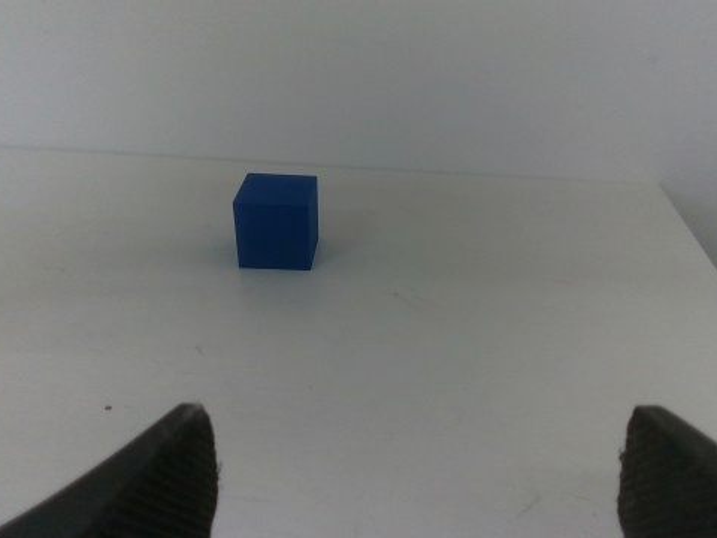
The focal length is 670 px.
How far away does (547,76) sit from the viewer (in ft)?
1.95

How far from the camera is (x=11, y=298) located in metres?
0.44

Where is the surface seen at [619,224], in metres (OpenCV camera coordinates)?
(0.215, -0.036, 0.553)

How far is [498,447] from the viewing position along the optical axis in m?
0.33

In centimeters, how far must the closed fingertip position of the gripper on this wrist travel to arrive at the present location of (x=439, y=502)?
19.4

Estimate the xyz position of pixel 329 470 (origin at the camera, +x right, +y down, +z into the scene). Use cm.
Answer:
(-1.3, 9.3, 31.4)

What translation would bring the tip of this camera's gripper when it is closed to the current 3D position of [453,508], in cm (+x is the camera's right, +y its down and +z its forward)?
(3.1, 7.2, 17.7)

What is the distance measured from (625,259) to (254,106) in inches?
13.96

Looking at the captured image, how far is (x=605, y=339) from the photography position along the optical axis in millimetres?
408

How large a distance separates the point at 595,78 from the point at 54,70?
490mm

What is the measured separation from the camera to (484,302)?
44.2 cm

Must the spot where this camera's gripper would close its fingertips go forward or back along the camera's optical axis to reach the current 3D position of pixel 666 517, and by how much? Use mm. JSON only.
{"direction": "back", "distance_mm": 18}

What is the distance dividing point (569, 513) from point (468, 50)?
16.58 inches

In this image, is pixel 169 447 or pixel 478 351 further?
pixel 478 351

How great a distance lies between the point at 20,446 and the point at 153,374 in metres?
0.07

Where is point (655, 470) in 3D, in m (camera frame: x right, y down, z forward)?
(0.046, 0.031, 0.104)

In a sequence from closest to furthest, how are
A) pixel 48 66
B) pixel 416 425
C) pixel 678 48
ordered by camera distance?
pixel 416 425 < pixel 678 48 < pixel 48 66

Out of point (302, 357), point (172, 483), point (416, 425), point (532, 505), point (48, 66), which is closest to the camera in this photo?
point (172, 483)

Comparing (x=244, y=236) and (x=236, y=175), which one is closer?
(x=244, y=236)

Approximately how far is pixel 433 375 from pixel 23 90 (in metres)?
0.50

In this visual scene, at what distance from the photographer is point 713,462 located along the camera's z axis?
9.3cm

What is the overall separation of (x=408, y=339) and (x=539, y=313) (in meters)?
0.09

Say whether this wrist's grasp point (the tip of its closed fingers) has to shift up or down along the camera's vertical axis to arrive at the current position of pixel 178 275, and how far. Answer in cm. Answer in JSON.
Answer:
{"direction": "up", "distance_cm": 2.8}

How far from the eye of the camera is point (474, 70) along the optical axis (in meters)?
0.60

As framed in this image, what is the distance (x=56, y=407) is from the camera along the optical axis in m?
0.35

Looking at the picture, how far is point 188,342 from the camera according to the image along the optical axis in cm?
39.8
